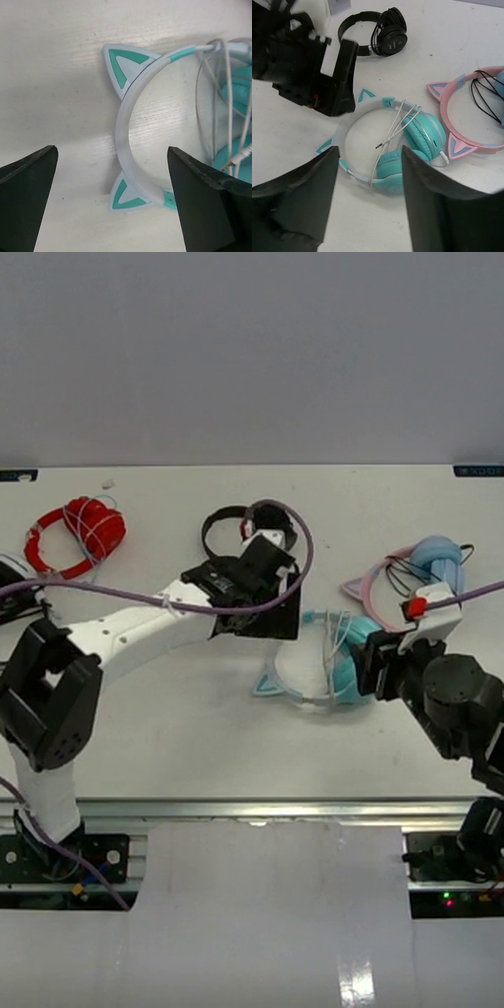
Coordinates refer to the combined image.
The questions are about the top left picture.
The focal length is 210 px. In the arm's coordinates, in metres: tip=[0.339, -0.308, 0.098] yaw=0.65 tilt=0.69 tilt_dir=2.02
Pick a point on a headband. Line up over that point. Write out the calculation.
Headband: pixel (128, 113)
Spot straight below the gripper: (102, 128)
Gap right in the image ≈ 0.025 m
Gap up in the image ≈ 0.018 m
Image right, in the arm's axes = (cos(yaw), sin(yaw)) = (cos(0.65), sin(0.65)) = (0.796, 0.605)
Image up, in the arm's axes = (-sin(yaw), cos(yaw)) = (-0.605, 0.796)
Move = gap right * image right + gap up * image up = 0.025 * (0.796, 0.605) + 0.018 * (-0.605, 0.796) = (0.009, 0.029) m
New position = tip + move = (0.339, -0.308) + (0.009, 0.029) = (0.348, -0.279) m
Distance to move = sqrt(0.009^2 + 0.029^2) = 0.030 m
Lined up before the move (within 0.02 m)? 0.030 >= 0.02, so no
